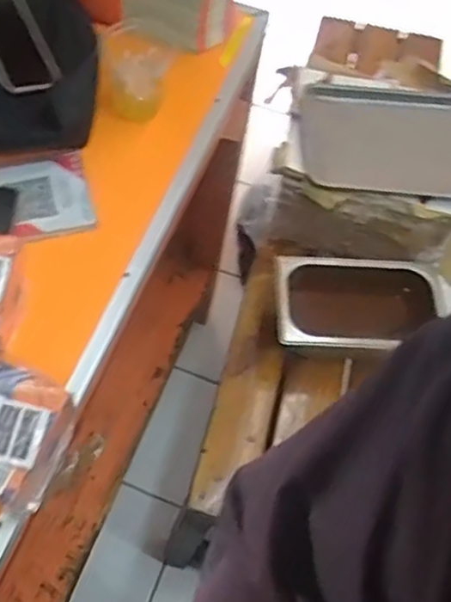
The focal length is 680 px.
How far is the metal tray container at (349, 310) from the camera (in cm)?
99.9
